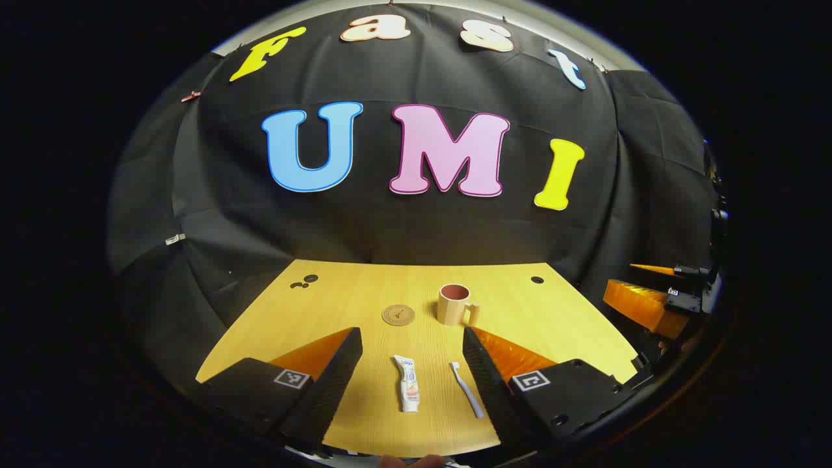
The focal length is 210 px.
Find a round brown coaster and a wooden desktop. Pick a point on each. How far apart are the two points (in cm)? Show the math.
Round brown coaster: pixel (398, 315), depth ≈ 51.6 cm
Wooden desktop: pixel (338, 305), depth ≈ 54.0 cm
Difference in the image plane ≈ 17.6 cm
Depth difference = 54.0 - 51.6 = 2.4 cm
Straight-line distance = √(difference in the image plane² + depth difference²) = √(17.6² + 2.4²) = 17.8 cm
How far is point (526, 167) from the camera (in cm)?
59.2
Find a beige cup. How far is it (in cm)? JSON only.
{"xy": [455, 304], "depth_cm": 46.1}
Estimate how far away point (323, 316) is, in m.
0.49
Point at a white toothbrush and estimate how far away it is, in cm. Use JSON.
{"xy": [466, 389], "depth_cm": 29.2}
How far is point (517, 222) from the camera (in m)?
0.71
